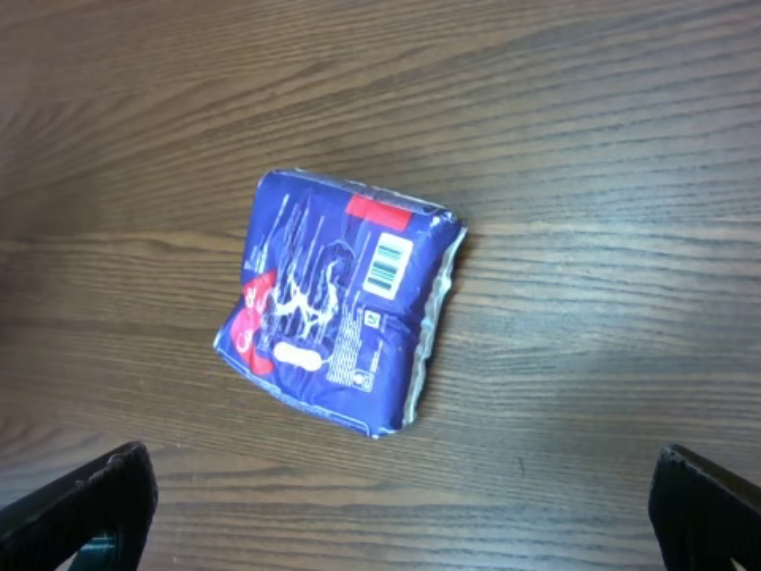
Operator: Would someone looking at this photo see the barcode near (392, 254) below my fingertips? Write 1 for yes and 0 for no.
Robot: 0
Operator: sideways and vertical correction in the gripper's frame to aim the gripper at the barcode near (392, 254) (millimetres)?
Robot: left by 5 millimetres, down by 30 millimetres
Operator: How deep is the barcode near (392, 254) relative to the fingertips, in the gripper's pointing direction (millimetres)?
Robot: about 186 millimetres
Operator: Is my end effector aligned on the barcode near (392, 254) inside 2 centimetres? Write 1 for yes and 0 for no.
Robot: 0
